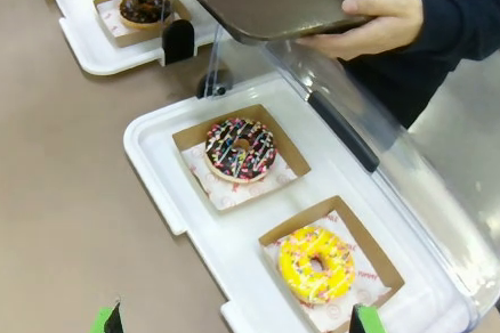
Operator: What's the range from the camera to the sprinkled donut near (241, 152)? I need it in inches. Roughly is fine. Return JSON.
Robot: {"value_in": 21}
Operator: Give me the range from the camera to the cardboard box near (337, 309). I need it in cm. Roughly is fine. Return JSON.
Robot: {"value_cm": 46}
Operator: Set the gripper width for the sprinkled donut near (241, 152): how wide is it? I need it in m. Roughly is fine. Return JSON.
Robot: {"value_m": 0.09}
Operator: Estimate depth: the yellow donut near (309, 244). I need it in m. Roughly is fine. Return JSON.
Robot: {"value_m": 0.47}
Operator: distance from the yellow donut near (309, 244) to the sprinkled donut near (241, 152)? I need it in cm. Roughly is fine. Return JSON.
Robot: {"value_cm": 15}
